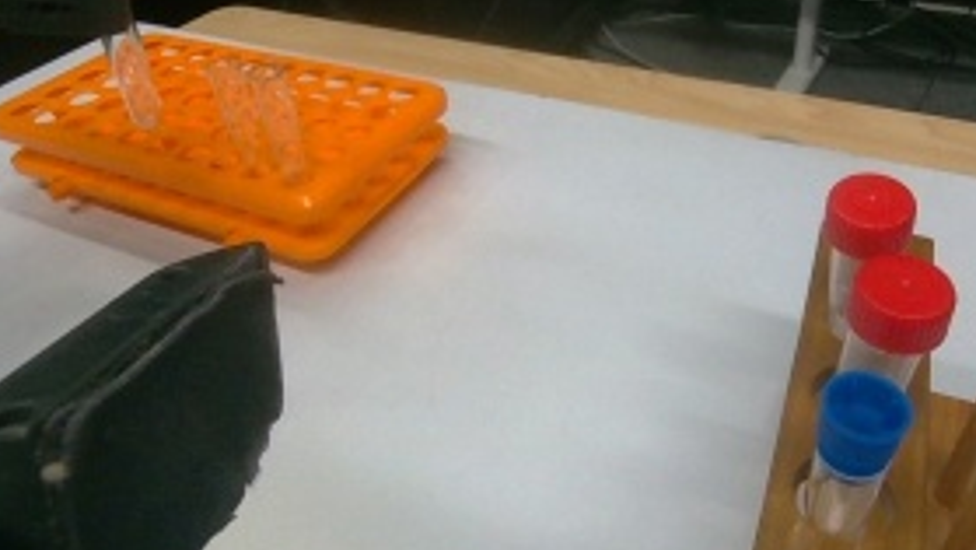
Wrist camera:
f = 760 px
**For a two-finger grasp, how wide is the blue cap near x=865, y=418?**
Around 1.6 cm across.

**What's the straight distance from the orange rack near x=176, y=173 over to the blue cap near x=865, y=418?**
approx 34.6 cm

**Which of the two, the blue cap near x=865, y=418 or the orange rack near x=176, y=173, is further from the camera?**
The orange rack is the more distant one.

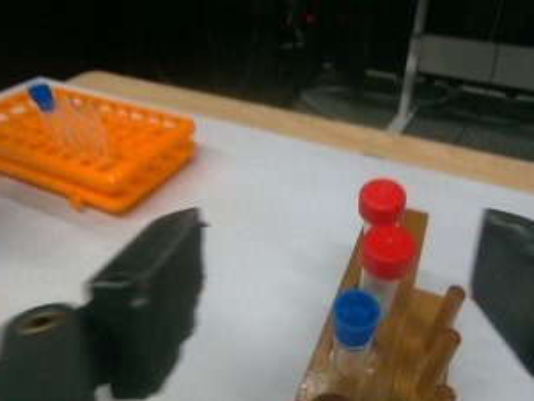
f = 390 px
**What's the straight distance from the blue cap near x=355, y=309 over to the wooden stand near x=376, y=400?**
approx 4.1 cm

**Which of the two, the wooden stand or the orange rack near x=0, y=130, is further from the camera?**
The orange rack is the more distant one.

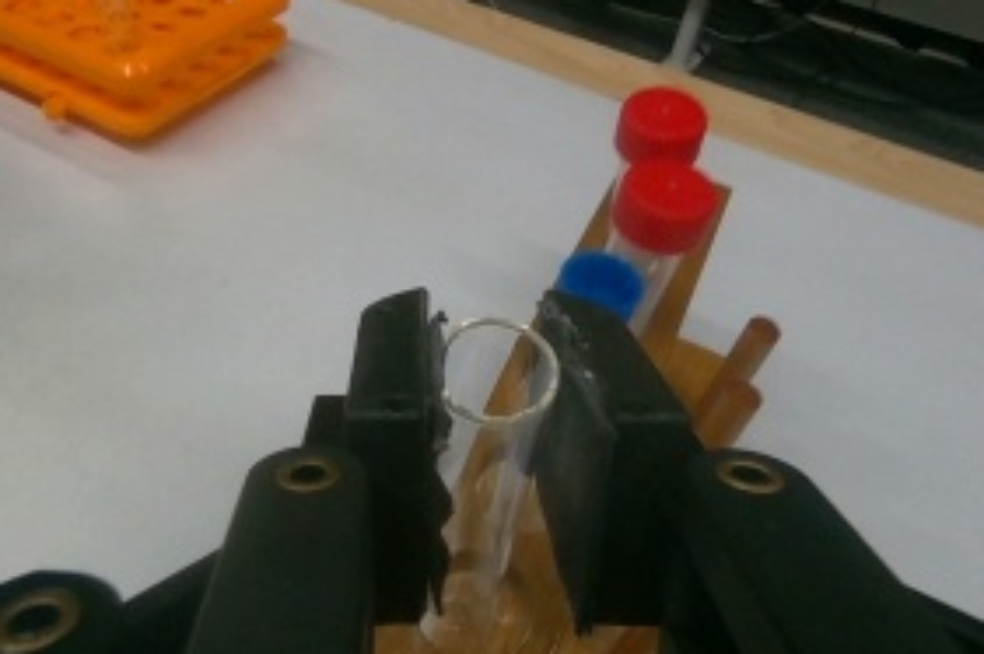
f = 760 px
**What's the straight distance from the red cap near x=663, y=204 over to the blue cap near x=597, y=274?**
approx 2.4 cm

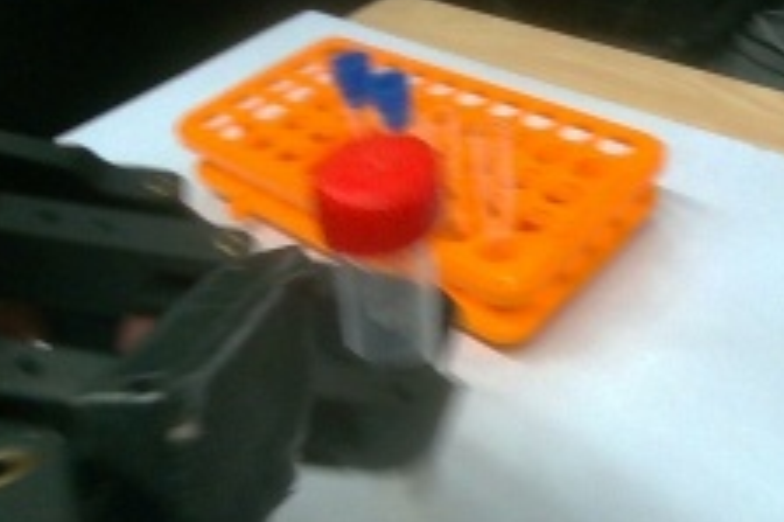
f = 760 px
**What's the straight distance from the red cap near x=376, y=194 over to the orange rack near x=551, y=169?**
approx 24.5 cm

